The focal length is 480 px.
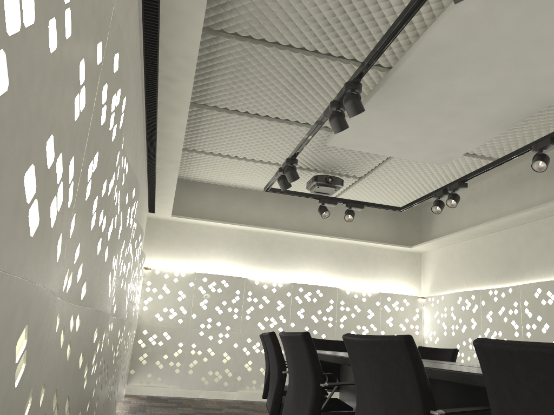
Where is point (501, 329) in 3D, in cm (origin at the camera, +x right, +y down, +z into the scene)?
(225, 123, 481)

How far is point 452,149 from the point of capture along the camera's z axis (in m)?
3.51

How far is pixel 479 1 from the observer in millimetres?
2030

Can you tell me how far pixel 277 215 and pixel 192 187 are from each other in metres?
1.15

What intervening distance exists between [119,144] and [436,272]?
5472mm

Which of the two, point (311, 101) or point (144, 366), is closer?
point (311, 101)

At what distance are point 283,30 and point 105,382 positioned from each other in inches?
85.8

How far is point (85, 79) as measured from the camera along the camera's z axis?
0.91 metres

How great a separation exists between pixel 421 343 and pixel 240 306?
2.41 m

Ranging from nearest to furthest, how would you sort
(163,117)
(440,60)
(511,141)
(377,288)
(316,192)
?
(440,60), (163,117), (511,141), (316,192), (377,288)

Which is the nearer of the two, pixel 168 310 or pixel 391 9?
pixel 391 9

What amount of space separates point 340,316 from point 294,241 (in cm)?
111

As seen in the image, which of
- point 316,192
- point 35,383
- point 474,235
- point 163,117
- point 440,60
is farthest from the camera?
point 474,235

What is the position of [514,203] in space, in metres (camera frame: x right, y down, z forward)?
(2.47, -0.04, 4.98)

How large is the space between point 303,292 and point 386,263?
1.30m

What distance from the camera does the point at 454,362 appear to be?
315cm

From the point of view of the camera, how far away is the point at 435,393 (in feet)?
7.05

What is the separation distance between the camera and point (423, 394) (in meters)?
1.42

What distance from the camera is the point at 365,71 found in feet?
8.07

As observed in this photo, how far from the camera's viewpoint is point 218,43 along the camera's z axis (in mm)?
3059

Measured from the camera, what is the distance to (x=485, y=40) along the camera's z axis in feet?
7.47

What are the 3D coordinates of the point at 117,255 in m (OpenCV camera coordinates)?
(-0.66, 0.20, 2.00)

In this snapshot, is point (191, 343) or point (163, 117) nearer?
point (163, 117)
